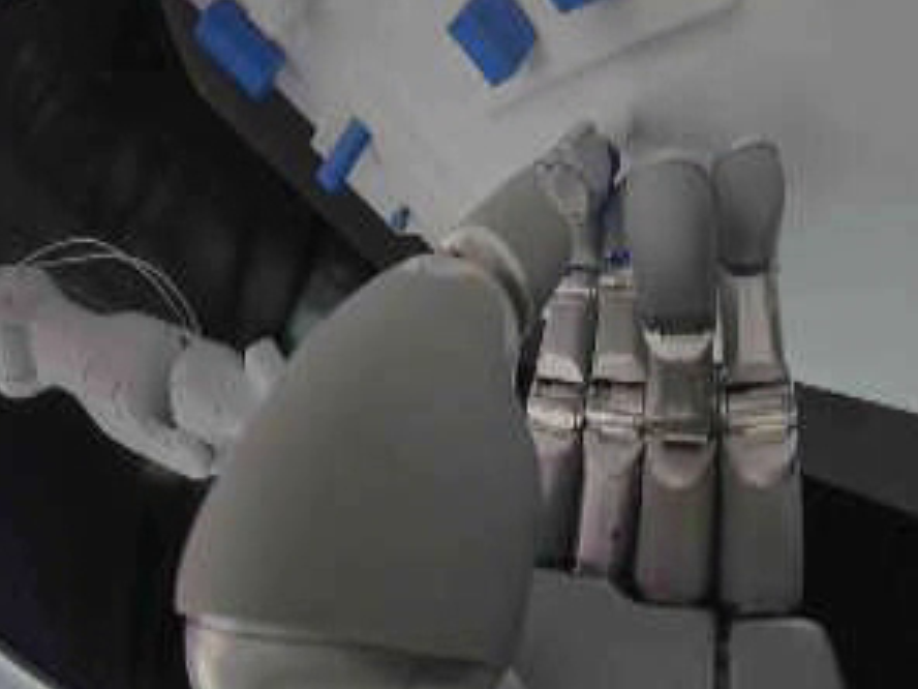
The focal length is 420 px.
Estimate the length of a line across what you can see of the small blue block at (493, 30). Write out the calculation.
Actual size ≈ 1.9 cm
Edge pixels: (467, 51), (521, 9)
Apparent size = sqrt((521 - 467)^2 + (51 - 9)^2) = 68 px
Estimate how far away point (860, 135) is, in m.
0.079
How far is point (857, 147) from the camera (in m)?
0.082
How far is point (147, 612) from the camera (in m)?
1.078
